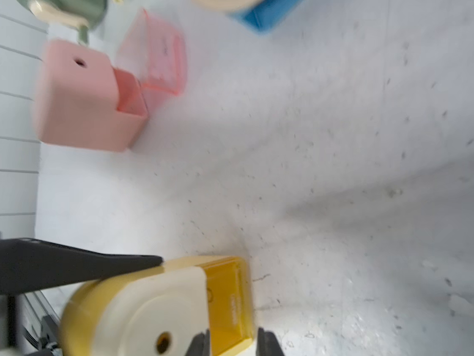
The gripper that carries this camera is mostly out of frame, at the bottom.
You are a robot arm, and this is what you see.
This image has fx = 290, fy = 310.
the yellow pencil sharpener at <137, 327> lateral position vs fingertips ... 39 mm left.
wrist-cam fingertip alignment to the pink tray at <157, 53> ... 58 mm left; 75 mm up.
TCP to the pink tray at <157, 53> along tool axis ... 163 mm.
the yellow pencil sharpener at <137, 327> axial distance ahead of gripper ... 15 mm.
